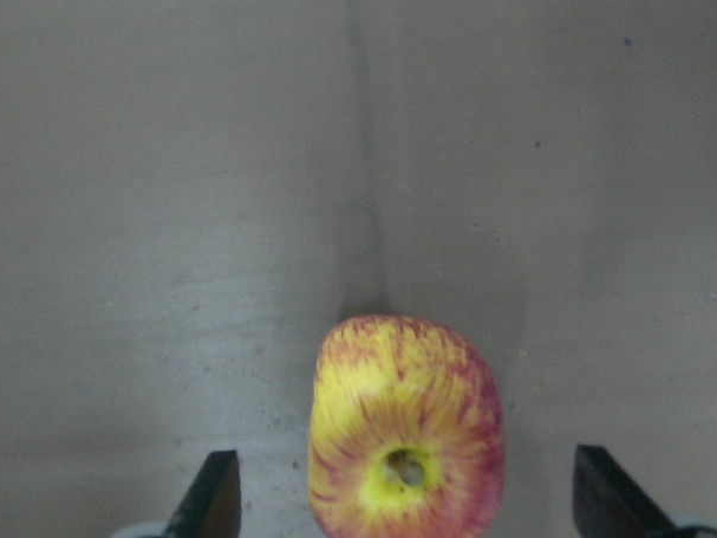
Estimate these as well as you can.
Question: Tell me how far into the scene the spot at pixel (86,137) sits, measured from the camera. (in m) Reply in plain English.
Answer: Roughly 0.208 metres from the viewpoint.

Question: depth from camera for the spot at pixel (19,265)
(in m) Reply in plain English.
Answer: Around 0.214 metres.

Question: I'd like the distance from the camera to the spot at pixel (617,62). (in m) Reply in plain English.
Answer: It's roughly 0.199 metres from the lens.

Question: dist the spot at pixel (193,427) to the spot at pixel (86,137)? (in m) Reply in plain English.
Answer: Straight line: 0.119 metres.

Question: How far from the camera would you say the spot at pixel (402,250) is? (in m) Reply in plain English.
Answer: It's about 0.208 metres away.

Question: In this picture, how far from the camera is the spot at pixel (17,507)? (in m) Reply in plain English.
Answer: It's about 0.225 metres away.

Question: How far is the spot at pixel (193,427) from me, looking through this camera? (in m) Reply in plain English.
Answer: Estimated at 0.219 metres.

